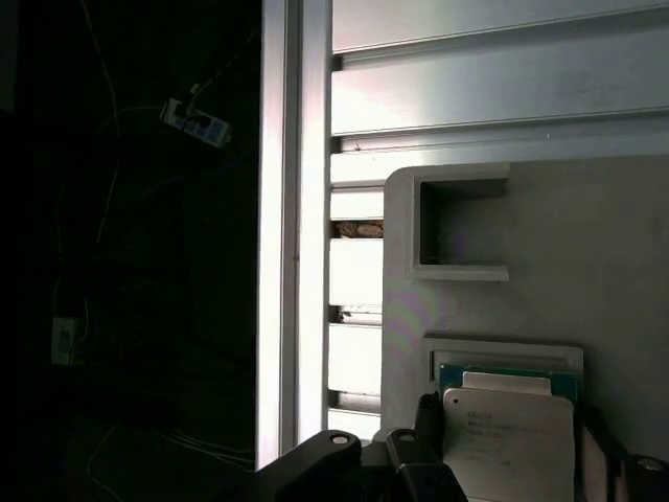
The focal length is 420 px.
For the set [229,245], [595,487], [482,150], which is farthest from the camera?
[229,245]

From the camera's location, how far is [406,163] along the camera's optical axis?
16.7 centimetres

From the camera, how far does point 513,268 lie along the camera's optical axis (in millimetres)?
148

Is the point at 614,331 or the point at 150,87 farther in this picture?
the point at 150,87

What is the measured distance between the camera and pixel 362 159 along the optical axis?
17.2 cm

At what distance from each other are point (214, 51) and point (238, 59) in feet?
0.277

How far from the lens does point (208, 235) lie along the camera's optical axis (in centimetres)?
112.1

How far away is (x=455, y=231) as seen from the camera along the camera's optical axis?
0.155m

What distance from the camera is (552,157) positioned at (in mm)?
150

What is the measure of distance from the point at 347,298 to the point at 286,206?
4.6 cm

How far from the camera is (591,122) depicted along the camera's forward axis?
0.145 metres

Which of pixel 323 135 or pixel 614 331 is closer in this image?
pixel 614 331

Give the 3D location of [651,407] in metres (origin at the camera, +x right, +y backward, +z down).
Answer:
(0.103, -0.132, 0.048)

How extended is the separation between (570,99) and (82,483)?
5.185 ft

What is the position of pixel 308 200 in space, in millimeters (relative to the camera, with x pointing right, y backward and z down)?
(-10, -176, -25)

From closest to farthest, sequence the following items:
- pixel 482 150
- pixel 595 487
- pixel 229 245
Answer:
1. pixel 595 487
2. pixel 482 150
3. pixel 229 245

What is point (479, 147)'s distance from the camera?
6.26 inches

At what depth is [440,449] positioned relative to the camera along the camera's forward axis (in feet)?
0.475

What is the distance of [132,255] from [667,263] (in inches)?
50.46

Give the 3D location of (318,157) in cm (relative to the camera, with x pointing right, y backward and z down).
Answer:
(-0.6, -17.5, -4.3)

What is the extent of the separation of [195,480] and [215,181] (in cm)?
82.1

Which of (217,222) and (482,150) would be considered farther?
(217,222)

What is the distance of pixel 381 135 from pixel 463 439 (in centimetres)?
12.1
